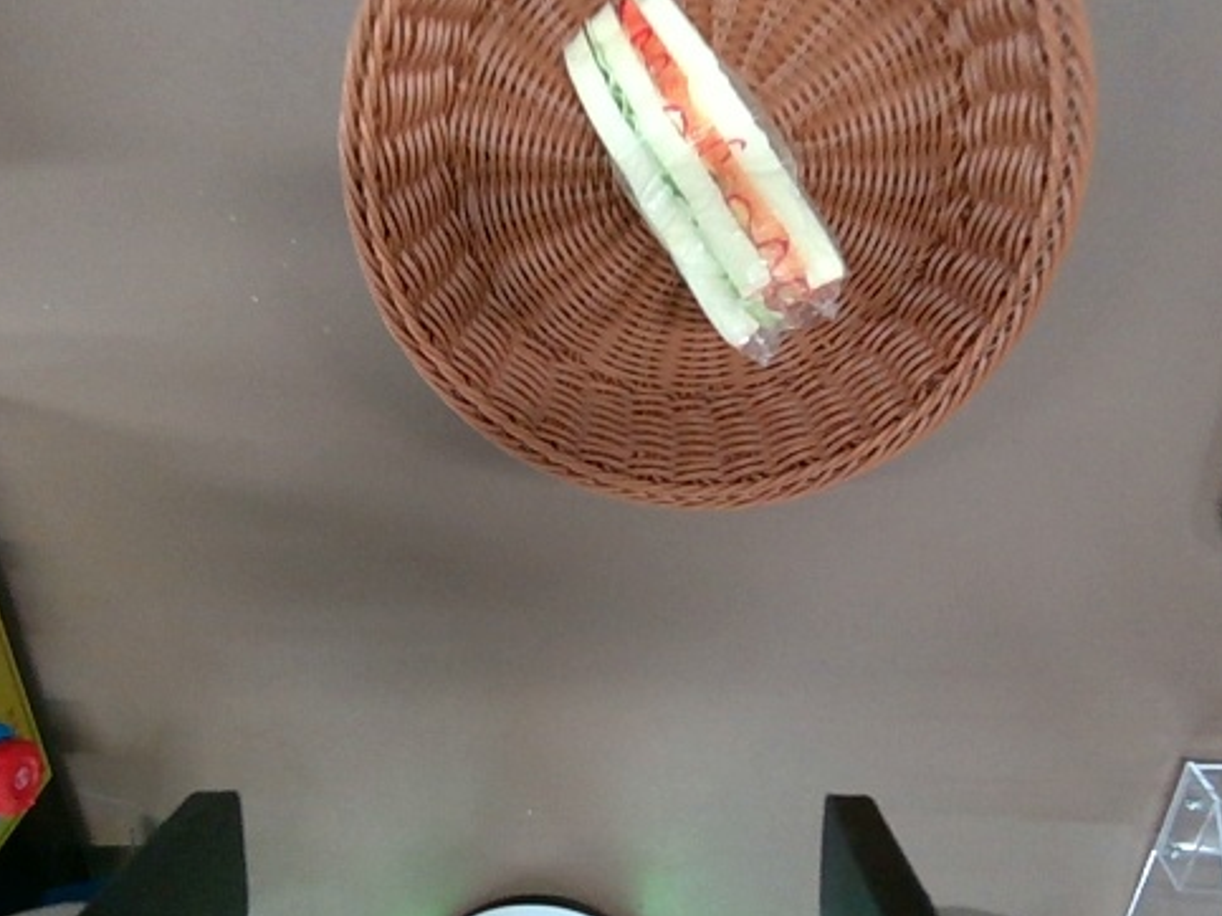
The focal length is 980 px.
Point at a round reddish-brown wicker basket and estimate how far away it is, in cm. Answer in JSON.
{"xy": [484, 254], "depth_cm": 44.6}
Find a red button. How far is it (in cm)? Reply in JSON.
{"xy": [11, 778], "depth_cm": 52.9}
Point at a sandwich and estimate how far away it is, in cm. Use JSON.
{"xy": [707, 158], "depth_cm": 34.7}
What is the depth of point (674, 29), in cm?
35.9
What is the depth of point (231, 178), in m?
0.45
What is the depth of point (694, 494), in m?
0.45
